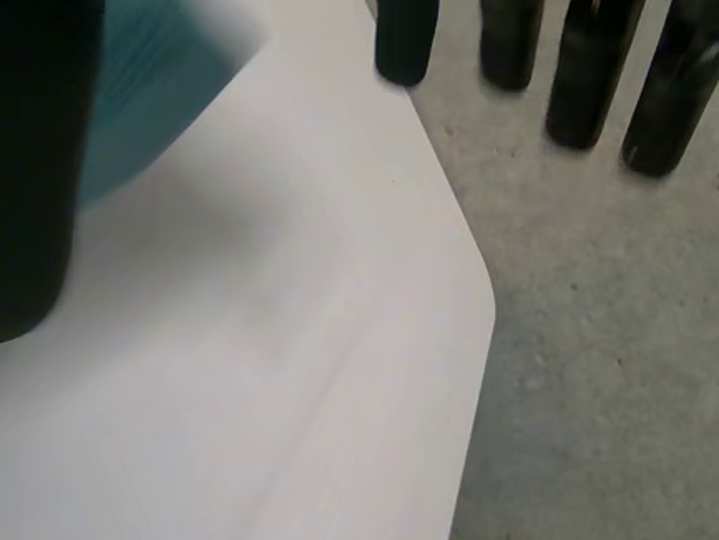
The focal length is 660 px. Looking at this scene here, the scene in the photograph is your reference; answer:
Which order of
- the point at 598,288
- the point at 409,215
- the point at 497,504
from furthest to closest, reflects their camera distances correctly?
the point at 497,504, the point at 598,288, the point at 409,215

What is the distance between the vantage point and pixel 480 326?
0.525 meters

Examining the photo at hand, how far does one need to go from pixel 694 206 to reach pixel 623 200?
0.056 metres

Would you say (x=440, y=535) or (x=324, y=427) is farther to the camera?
(x=440, y=535)

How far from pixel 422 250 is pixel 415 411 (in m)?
0.128

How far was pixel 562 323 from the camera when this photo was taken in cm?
60.3

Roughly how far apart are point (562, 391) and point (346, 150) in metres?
0.374

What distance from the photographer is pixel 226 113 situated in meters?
0.281

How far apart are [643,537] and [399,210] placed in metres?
0.501

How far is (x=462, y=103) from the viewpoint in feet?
1.789

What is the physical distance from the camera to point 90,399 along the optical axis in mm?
174

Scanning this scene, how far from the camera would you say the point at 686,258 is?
1.789 feet

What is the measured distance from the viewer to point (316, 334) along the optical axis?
0.289 metres

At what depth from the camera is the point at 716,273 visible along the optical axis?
0.542 metres

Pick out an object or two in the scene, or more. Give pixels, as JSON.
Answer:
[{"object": "towel", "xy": [153, 92]}]

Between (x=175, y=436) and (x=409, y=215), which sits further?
(x=409, y=215)

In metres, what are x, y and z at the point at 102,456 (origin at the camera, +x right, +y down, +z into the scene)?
(-0.067, 0.049, 0.171)

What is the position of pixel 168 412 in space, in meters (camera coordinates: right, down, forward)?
(-0.057, 0.043, 0.197)
